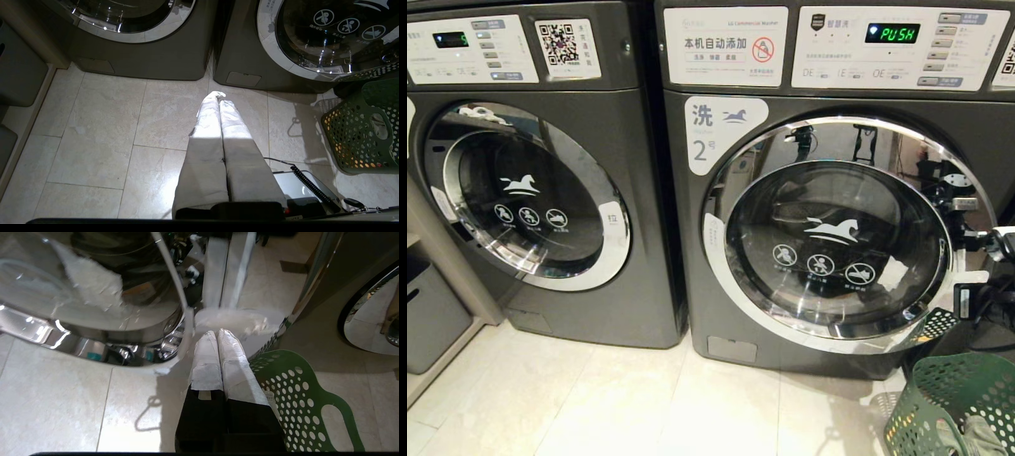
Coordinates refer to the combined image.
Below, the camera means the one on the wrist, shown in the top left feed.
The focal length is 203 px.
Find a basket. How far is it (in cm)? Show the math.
Location: (358, 136)
Edge pixels: (360, 88), (360, 173)
Size in pixels = 173 - 88 = 85 px
Physical size ~ 38.5 cm
Distance from the camera = focal length * physical size / size in pixels = 203 * 38.5 / 85 = 91.9 cm
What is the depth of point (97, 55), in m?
0.967
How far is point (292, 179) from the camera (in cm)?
73.3
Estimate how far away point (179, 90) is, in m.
1.138
